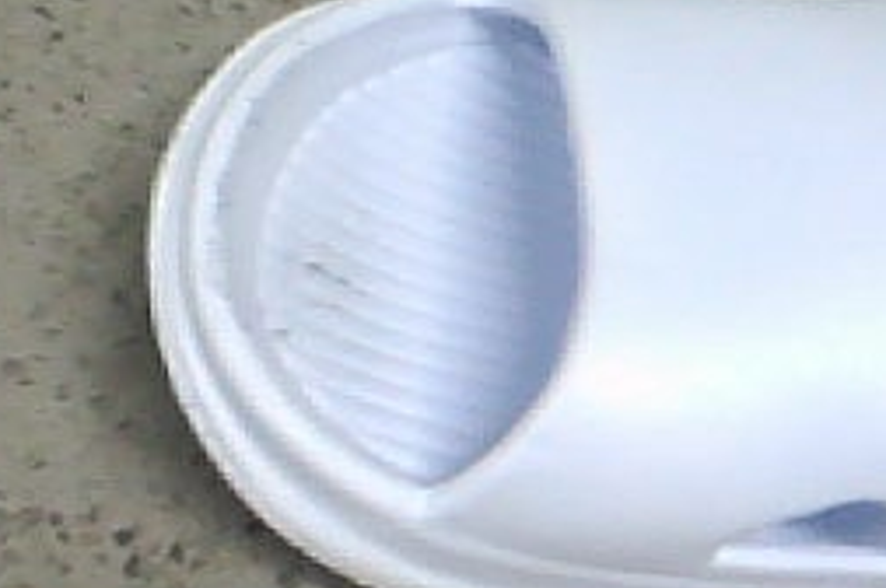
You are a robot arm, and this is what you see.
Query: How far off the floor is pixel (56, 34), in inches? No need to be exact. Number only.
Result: 0
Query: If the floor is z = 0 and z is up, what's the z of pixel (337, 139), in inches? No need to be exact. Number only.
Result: 1
